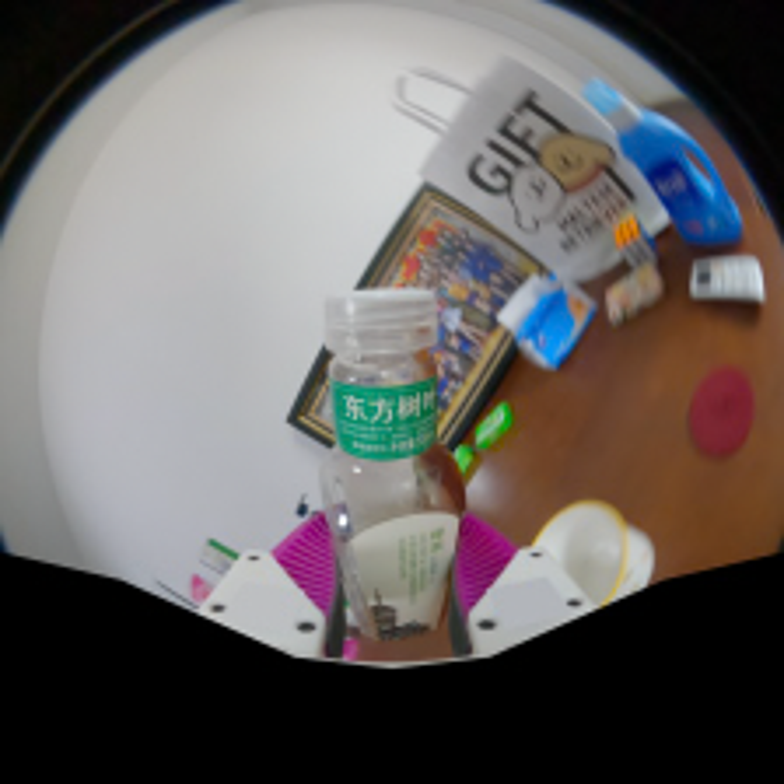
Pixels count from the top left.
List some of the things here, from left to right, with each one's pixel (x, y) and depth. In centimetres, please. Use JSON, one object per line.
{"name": "framed picture", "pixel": [439, 246], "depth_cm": 56.4}
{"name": "green plastic object", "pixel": [463, 456], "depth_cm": 55.5}
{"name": "green plastic object", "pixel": [498, 421], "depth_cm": 49.4}
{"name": "blue white tissue pack", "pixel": [547, 316], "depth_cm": 41.5}

